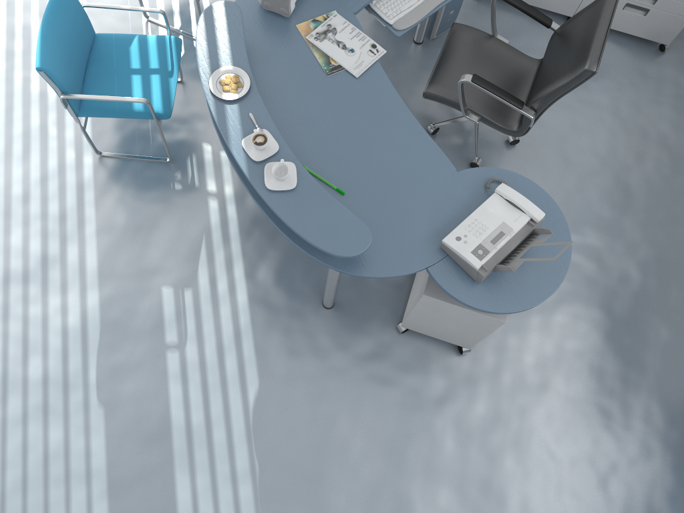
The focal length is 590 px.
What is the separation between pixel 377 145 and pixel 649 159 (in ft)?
6.27

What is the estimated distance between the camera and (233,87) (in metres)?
2.30

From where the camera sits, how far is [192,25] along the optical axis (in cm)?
351

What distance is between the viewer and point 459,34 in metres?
3.07

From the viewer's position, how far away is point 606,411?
289cm

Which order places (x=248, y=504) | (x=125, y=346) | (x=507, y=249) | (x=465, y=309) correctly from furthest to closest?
(x=125, y=346)
(x=248, y=504)
(x=465, y=309)
(x=507, y=249)

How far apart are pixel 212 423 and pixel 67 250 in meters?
1.14

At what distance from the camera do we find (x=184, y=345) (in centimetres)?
285

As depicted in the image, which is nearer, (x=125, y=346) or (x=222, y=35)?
(x=222, y=35)

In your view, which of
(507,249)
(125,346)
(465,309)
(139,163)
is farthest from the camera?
(139,163)

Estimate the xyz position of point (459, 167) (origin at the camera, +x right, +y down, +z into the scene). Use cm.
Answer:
(65, -49, 331)

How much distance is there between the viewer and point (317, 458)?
8.90ft

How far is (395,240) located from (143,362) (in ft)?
4.51

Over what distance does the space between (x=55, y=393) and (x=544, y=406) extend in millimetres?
2307

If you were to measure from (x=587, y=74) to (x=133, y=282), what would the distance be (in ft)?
7.49

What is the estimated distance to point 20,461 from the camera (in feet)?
8.57

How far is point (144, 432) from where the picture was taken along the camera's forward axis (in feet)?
8.84

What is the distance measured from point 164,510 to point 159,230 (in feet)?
4.37

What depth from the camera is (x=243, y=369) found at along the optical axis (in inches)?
111

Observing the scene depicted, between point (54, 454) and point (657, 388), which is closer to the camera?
point (54, 454)

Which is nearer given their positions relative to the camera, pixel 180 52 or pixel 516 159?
pixel 180 52

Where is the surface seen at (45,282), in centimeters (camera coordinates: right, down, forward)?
(-145, 13, 290)

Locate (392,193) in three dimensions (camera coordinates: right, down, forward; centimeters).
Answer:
(20, -25, 237)
